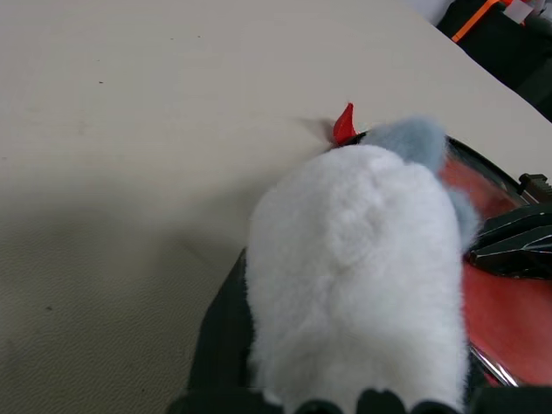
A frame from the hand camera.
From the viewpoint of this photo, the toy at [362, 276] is 2 inches away.
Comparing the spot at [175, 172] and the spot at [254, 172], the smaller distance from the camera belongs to the spot at [175, 172].
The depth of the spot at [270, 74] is 8 inches.
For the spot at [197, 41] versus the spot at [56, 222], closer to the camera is the spot at [56, 222].
